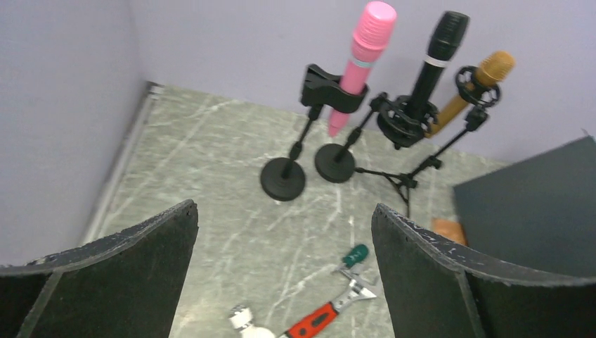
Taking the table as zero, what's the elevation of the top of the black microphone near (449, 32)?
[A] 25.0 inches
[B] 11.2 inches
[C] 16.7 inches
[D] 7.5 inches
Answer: C
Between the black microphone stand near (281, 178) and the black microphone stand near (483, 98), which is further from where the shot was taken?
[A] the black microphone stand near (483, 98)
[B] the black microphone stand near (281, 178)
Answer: B
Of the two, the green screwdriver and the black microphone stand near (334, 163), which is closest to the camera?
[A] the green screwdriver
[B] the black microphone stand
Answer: A
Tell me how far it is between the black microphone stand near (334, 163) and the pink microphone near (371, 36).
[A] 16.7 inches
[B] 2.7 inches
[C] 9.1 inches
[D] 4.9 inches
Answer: A
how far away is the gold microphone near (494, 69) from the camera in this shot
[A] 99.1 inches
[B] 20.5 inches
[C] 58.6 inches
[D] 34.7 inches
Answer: B
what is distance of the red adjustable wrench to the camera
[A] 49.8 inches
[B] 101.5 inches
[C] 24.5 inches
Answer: C
